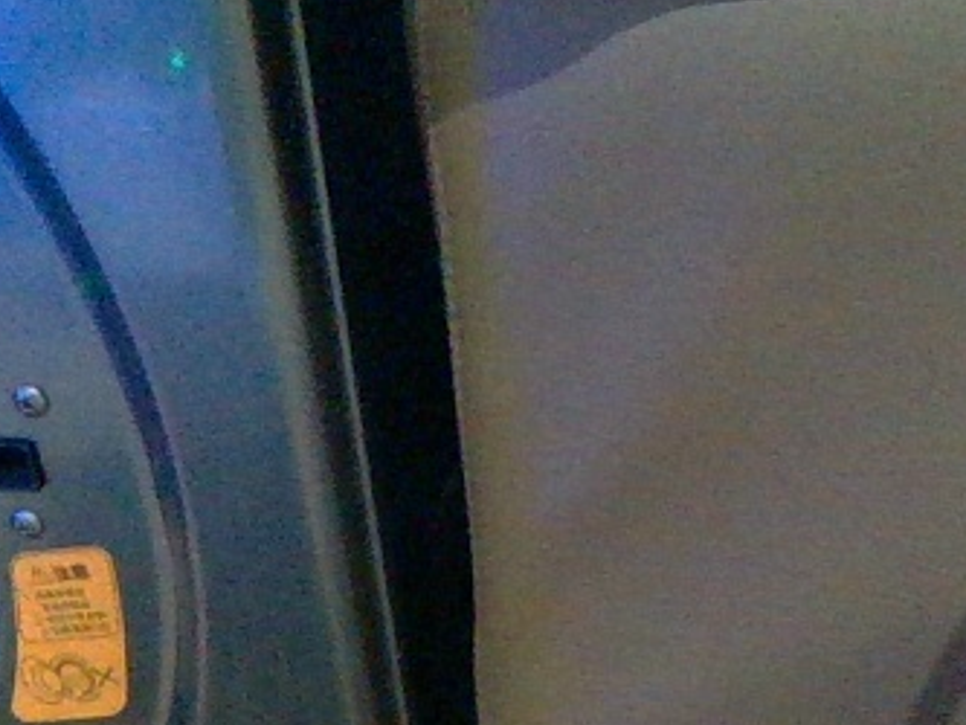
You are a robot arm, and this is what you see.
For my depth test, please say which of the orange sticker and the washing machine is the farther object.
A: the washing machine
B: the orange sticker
B
